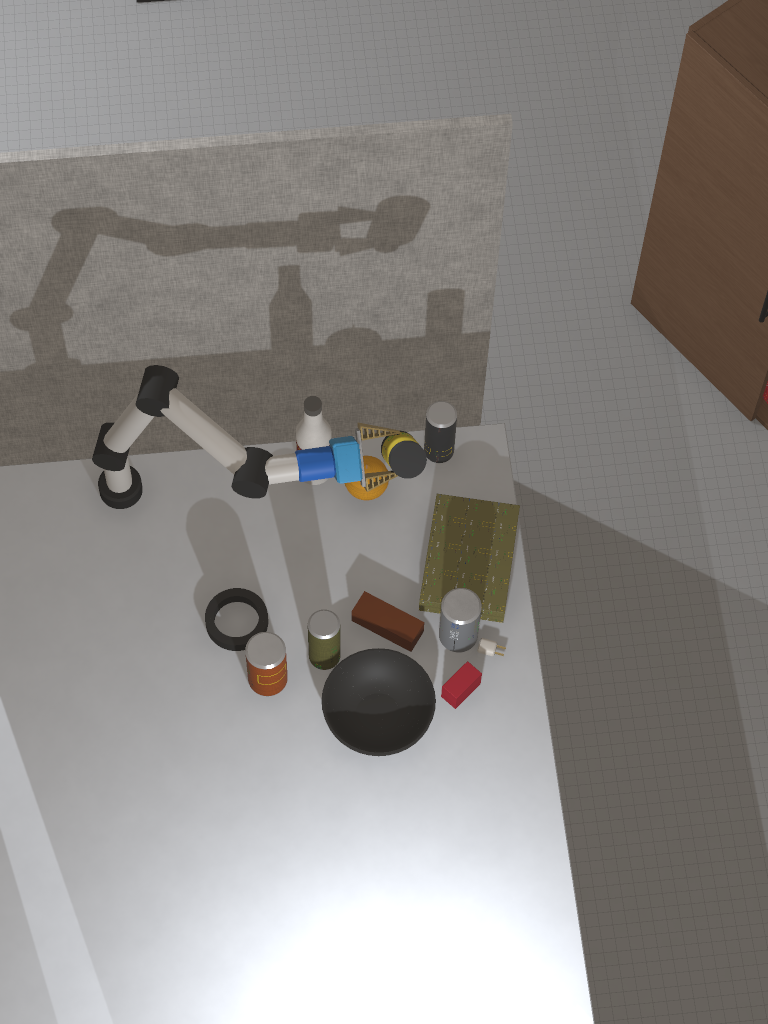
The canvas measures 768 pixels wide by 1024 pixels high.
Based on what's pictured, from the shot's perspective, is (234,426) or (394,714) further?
(234,426)

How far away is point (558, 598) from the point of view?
4522mm

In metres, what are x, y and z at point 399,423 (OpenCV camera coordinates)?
(0.031, -0.175, 4.449)

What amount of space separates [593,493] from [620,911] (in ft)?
2.905

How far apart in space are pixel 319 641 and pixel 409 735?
21.7 centimetres

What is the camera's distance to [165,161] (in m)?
3.609

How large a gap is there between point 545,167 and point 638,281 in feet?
1.367

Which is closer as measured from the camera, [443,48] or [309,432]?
[309,432]

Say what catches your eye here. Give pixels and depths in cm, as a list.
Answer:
- plug (489, 647): 376.9 cm

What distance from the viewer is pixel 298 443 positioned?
3.822 metres

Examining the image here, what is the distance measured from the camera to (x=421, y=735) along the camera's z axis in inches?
143.59

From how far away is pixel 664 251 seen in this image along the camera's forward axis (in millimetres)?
4584

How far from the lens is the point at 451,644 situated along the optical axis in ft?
12.323

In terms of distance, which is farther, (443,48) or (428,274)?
(443,48)

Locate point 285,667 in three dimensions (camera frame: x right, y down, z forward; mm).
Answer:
(-161, 254, 3687)

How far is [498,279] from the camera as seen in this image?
15.973ft

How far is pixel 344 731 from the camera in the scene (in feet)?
12.134

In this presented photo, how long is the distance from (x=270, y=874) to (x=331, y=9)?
2.363m
